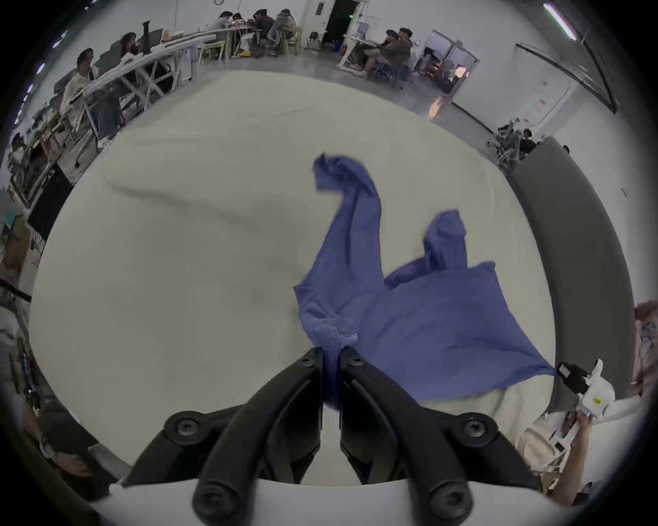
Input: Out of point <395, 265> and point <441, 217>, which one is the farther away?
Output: point <441, 217>
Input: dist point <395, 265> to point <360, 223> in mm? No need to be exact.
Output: 101
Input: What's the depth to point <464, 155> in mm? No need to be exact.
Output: 708
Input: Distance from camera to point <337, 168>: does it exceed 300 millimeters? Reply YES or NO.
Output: YES
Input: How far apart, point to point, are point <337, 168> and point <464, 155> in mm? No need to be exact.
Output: 783
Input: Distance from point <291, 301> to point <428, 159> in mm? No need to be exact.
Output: 635
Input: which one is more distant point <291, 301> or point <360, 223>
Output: point <360, 223>
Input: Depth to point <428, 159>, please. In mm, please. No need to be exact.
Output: 552
